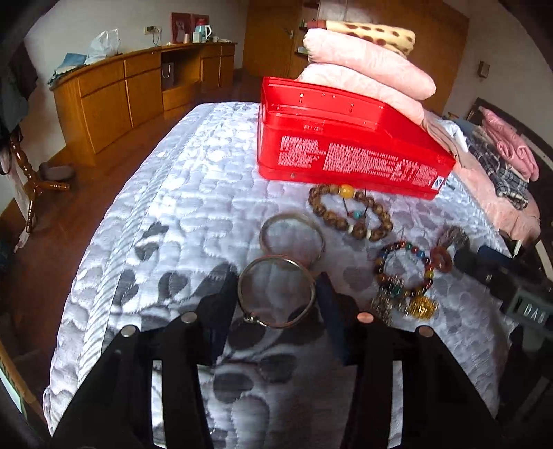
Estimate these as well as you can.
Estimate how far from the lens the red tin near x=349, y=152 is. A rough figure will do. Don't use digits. eighteen centimetres
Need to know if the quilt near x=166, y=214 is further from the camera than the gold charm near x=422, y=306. yep
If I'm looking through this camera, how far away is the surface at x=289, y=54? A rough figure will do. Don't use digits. two hundred seventy-five centimetres
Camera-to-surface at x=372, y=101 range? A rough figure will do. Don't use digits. thirty-four centimetres
